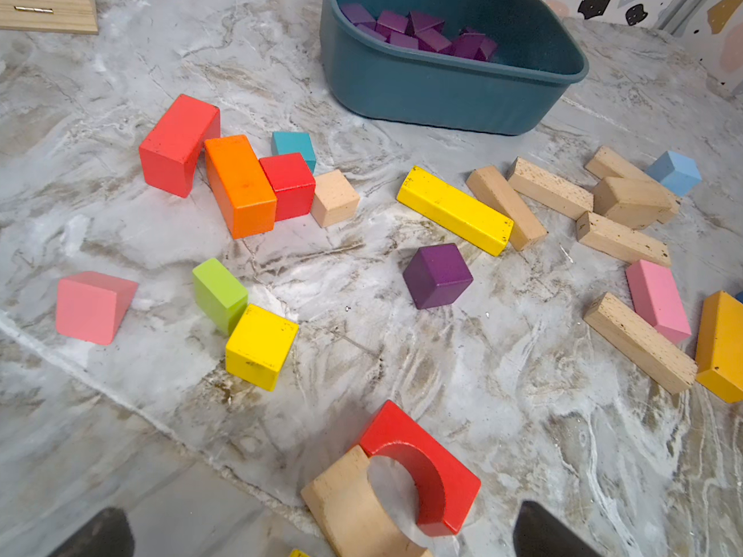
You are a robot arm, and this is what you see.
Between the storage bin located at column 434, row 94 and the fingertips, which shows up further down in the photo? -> the fingertips
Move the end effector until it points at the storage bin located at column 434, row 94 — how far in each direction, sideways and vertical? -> right by 9.6 cm, then up by 9.1 cm
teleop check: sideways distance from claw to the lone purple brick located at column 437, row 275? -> right by 7.1 cm
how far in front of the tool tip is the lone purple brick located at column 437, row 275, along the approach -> 15.9 cm
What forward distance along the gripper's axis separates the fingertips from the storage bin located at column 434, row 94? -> 31.1 cm
